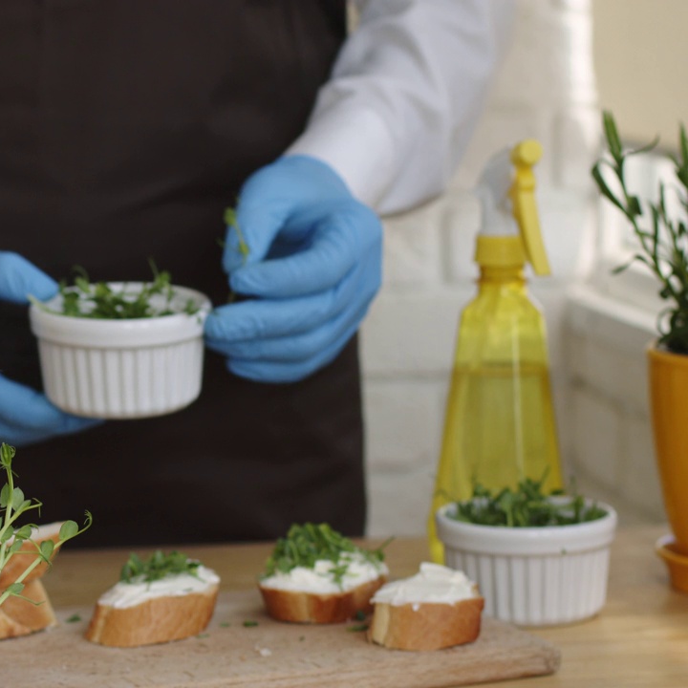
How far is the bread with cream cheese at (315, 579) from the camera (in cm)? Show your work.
Opposite edges: (262, 573), (388, 573)
Physical span ~ 6.6 cm
Apparent span = 388 - 262 = 126 px
Focal length ~ 2790 px
Depth = focal length * physical span / apparent span = 2790 * 6.6 / 126 = 146.1 cm
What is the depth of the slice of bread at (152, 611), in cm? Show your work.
Opposite edges: (87, 626), (215, 608)
Physical span ~ 6.7 cm
Apparent span = sqrt((215 - 87)**2 + (626 - 608)**2) = 129 px
Depth = focal length * physical span / apparent span = 2790 * 6.7 / 129 = 144.9 cm
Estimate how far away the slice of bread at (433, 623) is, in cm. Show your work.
Opposite edges: (369, 629), (481, 622)
Physical span ~ 5.7 cm
Apparent span = sqrt((481 - 369)**2 + (629 - 622)**2) = 112 px
Depth = focal length * physical span / apparent span = 2790 * 5.7 / 112 = 142.0 cm
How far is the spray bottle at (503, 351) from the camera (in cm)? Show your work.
Opposite edges: (503, 149), (442, 563)
Physical span ~ 22.9 cm
Apparent span = sqrt((503 - 442)**2 + (563 - 149)**2) = 418 px
Depth = focal length * physical span / apparent span = 2790 * 22.9 / 418 = 152.8 cm
